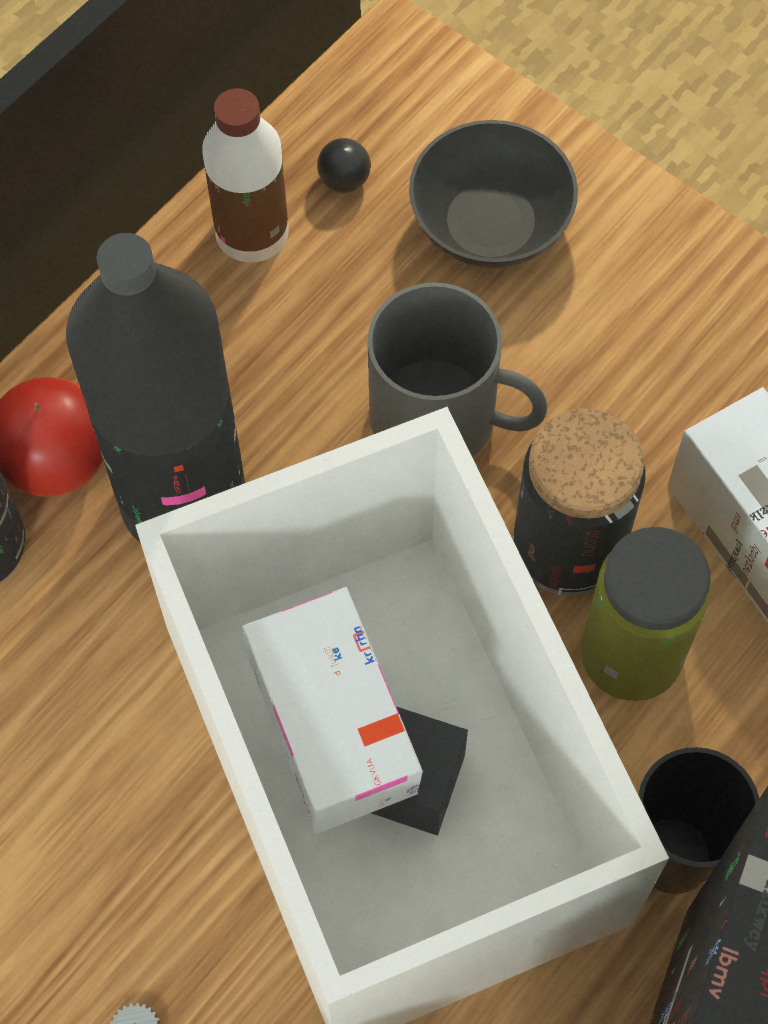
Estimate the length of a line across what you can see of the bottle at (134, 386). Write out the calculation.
Real size ~ 8.5 cm
Endpoints: (85, 402), (223, 358)
Size in the image = sqrt((223 - 85)**2 + (402 - 358)**2) = 145 px
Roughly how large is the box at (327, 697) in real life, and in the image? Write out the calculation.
Real size ~ 13.2 cm
Endpoints: (293, 607), (372, 811)
Size in the image = sqrt((372 - 293)**2 + (811 - 607)**2) = 219 px
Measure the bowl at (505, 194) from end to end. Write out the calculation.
Real size ~ 12.1 cm
Endpoints: (409, 194), (577, 194)
Size in the image = 577 - 409 = 168 px
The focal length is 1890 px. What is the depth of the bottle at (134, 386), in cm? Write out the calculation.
Distance = focal length * real size / size in the image = 1890 * 8.5 / 145 = 110.8 cm
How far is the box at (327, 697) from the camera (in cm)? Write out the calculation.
Distance = focal length * real size / size in the image = 1890 * 13.2 / 219 = 113.9 cm
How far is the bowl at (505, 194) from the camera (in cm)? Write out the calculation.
Distance = focal length * real size / size in the image = 1890 * 12.1 / 168 = 136.1 cm
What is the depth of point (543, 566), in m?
1.234
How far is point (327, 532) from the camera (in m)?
1.203
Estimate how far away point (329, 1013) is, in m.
1.025
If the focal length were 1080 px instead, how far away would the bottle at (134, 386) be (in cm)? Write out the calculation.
Distance = focal length * real size / size in the image = 1080 * 8.5 / 145 = 63.3 cm
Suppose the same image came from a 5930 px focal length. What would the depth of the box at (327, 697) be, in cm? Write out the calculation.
Distance = focal length * real size / size in the image = 5930 * 13.2 / 219 = 357.4 cm
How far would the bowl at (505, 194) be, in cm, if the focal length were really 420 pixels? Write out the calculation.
Distance = focal length * real size / size in the image = 420 * 12.1 / 168 = 30.2 cm
